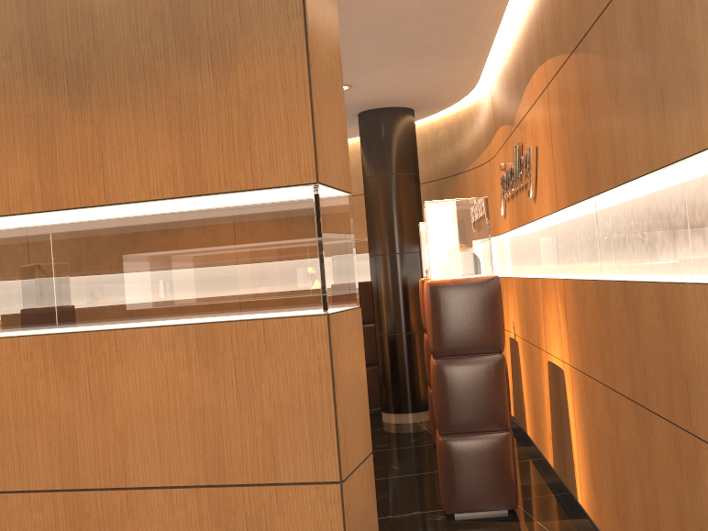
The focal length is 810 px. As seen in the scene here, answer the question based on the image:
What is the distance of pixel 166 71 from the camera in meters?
2.63

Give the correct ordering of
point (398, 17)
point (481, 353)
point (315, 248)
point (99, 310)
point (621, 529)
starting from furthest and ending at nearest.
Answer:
point (398, 17) > point (481, 353) > point (621, 529) > point (99, 310) > point (315, 248)

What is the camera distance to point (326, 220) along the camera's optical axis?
256 centimetres

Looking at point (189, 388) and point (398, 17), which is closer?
point (189, 388)

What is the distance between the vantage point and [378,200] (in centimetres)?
855

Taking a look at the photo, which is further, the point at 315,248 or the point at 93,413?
the point at 93,413

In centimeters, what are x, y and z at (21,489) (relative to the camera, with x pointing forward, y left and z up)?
(277, 110, -74)

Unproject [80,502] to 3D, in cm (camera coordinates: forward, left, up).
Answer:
(271, 89, -77)

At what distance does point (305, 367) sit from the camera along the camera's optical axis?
252cm

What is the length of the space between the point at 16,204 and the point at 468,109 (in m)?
6.35

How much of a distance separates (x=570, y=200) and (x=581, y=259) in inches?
13.8

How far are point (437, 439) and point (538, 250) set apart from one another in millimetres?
1484

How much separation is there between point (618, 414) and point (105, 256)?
237 centimetres

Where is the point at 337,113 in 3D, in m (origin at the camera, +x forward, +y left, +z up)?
(2.79, 0.05, 0.52)

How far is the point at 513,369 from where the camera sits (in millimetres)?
7552

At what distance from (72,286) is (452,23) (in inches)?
153

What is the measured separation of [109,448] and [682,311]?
1.95 meters

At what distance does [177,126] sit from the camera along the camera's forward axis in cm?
262

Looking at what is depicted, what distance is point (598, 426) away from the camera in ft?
13.6

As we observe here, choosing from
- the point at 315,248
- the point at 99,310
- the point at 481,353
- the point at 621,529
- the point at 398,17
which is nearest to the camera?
the point at 315,248

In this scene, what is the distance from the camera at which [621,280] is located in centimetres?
347

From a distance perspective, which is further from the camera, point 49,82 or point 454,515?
point 454,515

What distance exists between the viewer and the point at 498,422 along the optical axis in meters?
5.04
